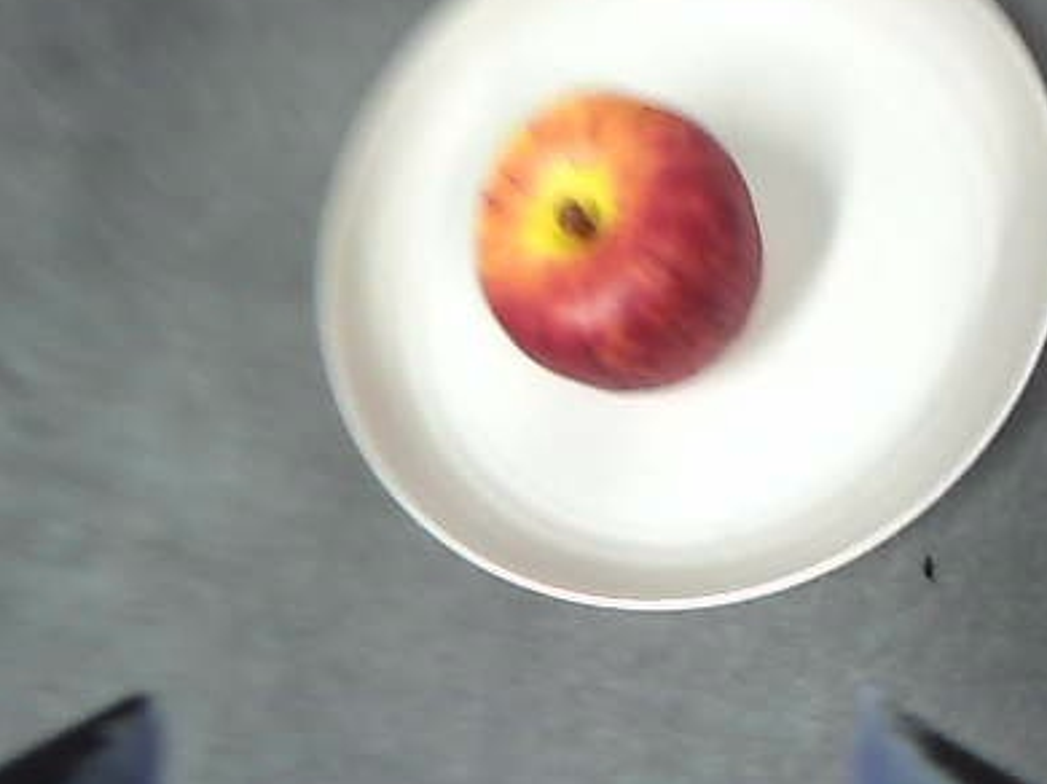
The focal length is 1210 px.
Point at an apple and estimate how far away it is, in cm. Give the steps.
Position in the image: (613, 234)
Endpoints: (481, 198), (756, 289)
Apparent size = √((756 − 481)² + (289 − 198)²) = 290 px
True size ≈ 7.3 cm
Depth = focal length × true size / apparent size = 1210 × 7.3 / 290 = 30.5 cm
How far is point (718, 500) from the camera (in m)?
0.33
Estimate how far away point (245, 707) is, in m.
0.37
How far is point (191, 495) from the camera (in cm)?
39.0
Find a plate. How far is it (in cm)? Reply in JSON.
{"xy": [871, 92], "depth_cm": 34.0}
